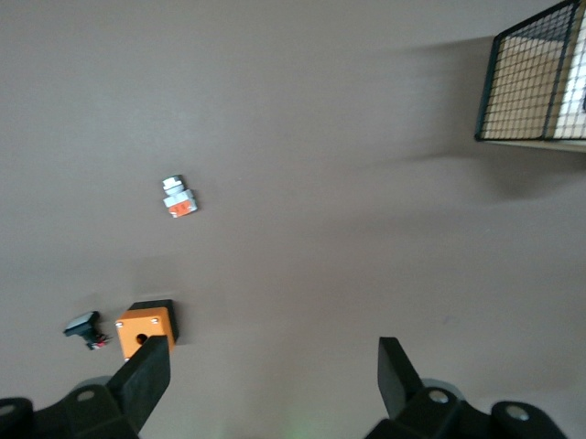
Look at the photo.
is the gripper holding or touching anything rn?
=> It doesn't look to be holding anything, though one finger overlaps the edge of a box in view.
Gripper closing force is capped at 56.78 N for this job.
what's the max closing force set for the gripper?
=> 56.78 N
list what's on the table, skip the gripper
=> orange and black box, small white and orange part, small black part with a red bit, black wire mesh basket
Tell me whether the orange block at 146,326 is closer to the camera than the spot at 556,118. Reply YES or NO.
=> NO
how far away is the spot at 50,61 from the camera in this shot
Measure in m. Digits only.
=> 0.527
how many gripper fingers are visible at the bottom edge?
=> Two black gripper fingers are visible.
